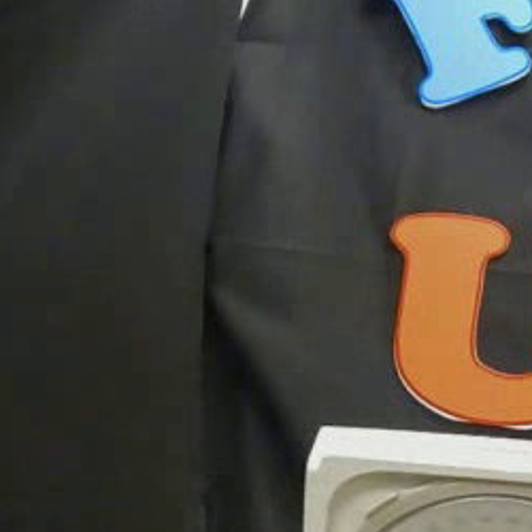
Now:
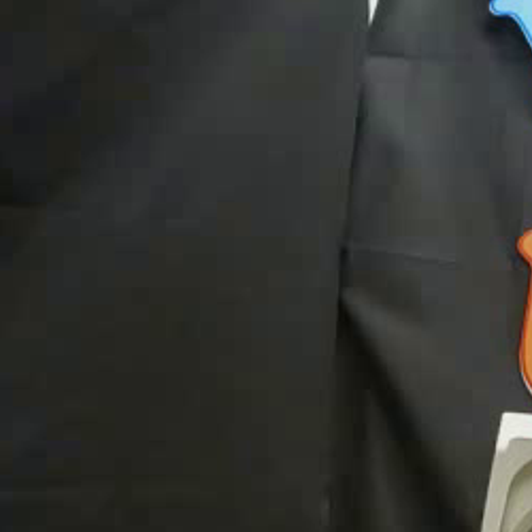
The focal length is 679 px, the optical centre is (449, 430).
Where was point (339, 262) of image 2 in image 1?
[205, 258]
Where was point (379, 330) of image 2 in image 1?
[248, 329]
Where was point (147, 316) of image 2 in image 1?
[3, 326]
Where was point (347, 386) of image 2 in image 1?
[219, 387]
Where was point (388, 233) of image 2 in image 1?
[256, 226]
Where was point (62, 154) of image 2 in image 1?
out of view
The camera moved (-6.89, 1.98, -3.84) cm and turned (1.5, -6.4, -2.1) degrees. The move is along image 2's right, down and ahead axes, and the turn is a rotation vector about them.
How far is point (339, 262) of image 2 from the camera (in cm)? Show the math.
Same point in image 1: (205, 258)
Lens distortion: too large to triangulate
Estimated depth ≈ 99.2 cm
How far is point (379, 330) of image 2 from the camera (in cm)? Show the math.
Same point in image 1: (248, 329)
Lens distortion: too large to triangulate
Estimated depth ≈ 99.8 cm
